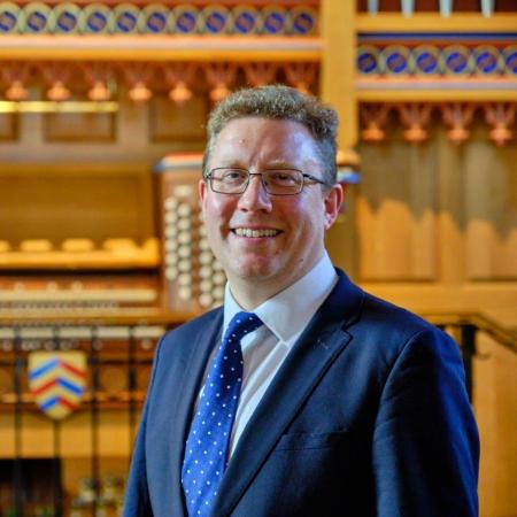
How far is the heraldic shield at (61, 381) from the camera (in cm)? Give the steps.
Endpoints: (57, 351), (57, 419)
Real size ≈ 19.3 cm
Size in the image = 419 - 351 = 68 px
Focal length ≈ 1590 px
Distance from the camera = focal length · real size / size in the image = 1590 · 19.3 / 68 = 451.3 cm
